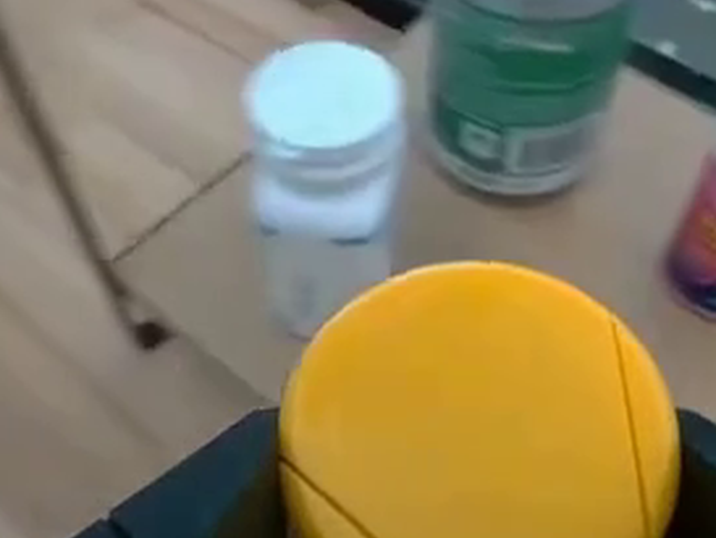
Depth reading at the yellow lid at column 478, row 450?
94 mm
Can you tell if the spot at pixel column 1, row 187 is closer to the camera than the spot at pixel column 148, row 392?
no
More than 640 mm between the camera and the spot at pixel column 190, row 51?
no
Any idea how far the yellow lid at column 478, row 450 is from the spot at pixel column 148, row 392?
239 mm
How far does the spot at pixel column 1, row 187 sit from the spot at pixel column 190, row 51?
112 mm
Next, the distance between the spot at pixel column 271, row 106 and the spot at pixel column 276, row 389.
91 mm
